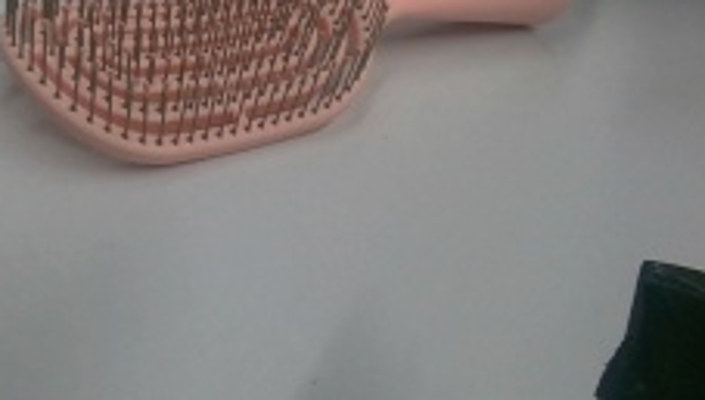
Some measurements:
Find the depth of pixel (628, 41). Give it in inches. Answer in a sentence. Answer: The depth of pixel (628, 41) is 12.8 in.
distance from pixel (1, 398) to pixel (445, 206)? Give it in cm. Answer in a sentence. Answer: As the crow flies, pixel (1, 398) to pixel (445, 206) is 13.8 cm.
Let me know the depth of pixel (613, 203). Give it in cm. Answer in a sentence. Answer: From the lens, pixel (613, 203) is about 24.1 cm away.
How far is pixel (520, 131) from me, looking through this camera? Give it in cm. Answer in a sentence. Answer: Relative to the camera, pixel (520, 131) sits at a depth of 25.3 cm.
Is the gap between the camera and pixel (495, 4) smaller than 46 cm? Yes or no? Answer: Yes
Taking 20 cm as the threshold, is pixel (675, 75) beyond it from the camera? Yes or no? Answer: Yes
